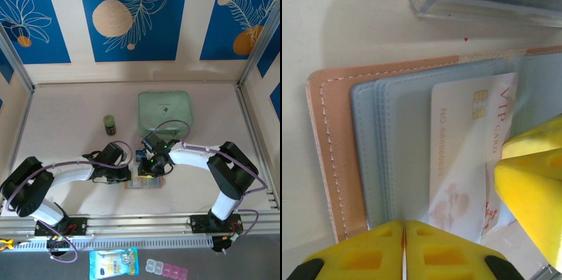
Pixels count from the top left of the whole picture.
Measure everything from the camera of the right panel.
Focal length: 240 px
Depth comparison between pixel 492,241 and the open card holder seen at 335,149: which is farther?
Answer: pixel 492,241
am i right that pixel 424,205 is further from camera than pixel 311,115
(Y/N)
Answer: Y
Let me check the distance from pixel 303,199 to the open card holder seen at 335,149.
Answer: 0.8 inches
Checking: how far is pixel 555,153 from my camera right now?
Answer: 3.5 inches
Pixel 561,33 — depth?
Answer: 5.6 inches
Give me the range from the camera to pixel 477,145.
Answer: 4.1 inches
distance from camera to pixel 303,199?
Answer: 3.0 inches
